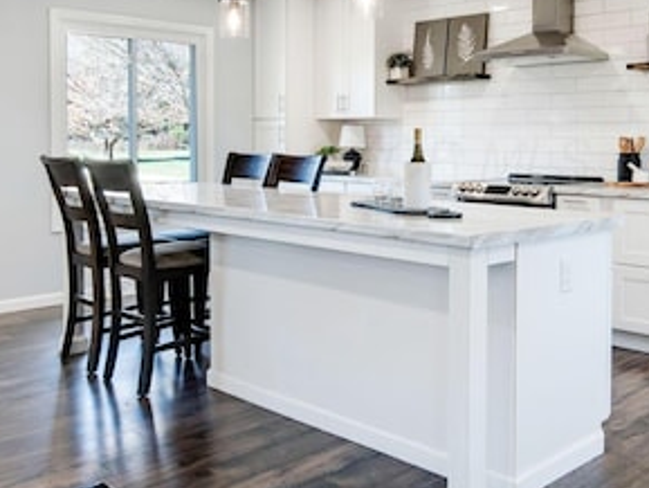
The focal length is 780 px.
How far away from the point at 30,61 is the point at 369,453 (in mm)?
3937

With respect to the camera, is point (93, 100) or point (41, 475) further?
point (93, 100)

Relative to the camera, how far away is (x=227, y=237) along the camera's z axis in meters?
3.70

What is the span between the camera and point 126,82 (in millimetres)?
6155

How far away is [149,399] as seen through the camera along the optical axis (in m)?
3.76

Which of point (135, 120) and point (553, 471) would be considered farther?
point (135, 120)

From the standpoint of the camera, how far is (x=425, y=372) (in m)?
2.79

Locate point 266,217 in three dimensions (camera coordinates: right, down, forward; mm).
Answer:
(-216, -111, 3108)

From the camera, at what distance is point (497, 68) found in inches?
216

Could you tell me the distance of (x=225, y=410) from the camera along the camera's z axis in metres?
3.57

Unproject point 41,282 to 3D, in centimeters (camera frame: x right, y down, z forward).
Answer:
(-192, 24, 584)

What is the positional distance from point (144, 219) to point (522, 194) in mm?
2180

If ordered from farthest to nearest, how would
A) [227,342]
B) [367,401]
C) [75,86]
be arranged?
[75,86], [227,342], [367,401]

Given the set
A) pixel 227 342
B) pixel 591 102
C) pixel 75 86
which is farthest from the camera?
pixel 75 86

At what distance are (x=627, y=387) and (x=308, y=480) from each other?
170cm

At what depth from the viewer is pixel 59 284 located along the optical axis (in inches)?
233

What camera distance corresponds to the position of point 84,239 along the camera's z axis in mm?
5179

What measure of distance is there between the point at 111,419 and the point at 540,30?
3.35 meters

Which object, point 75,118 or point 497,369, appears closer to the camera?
point 497,369

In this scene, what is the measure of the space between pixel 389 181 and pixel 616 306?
2.08m

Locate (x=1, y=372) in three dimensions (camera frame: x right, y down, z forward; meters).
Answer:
(-1.57, 0.61, 4.28)

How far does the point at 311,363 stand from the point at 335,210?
63cm

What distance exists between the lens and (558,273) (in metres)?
2.62
